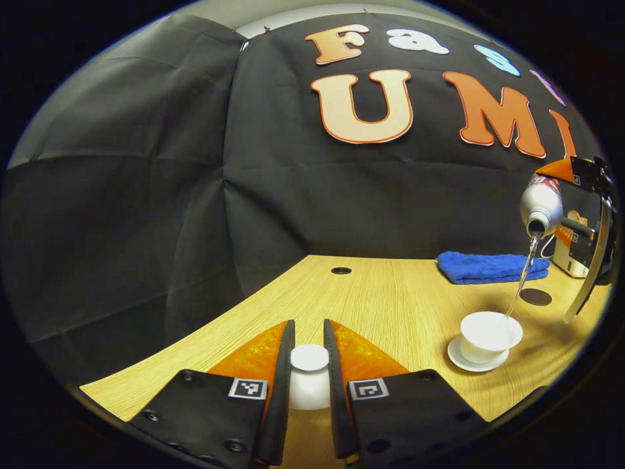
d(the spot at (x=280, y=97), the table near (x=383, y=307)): 29.9 inches.
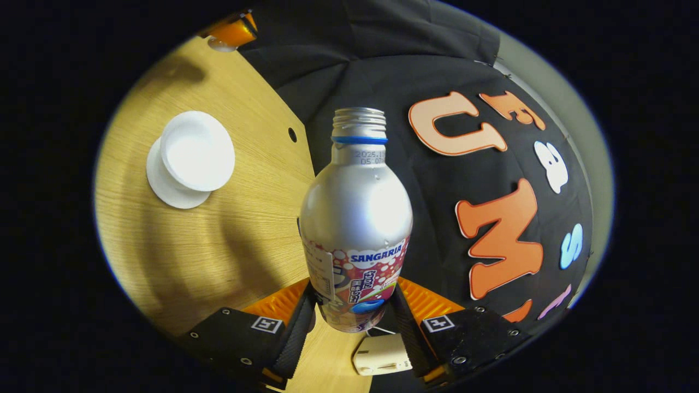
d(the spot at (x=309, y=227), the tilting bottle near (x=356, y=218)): 1.0 inches.
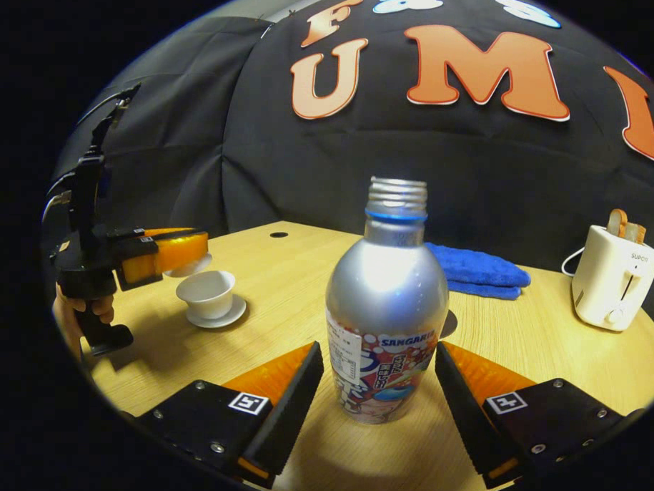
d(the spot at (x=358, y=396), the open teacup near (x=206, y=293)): 10.9 inches.
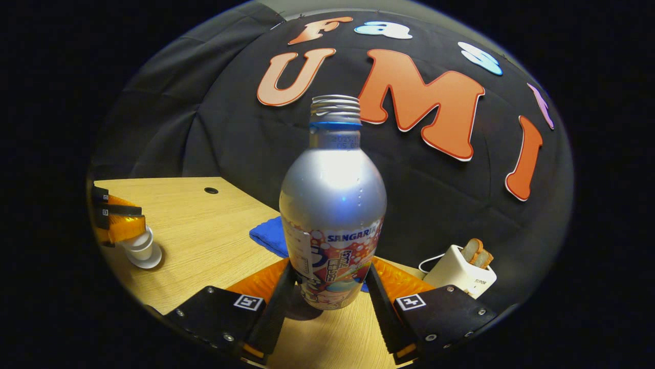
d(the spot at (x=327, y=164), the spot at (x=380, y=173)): 13.8 inches.
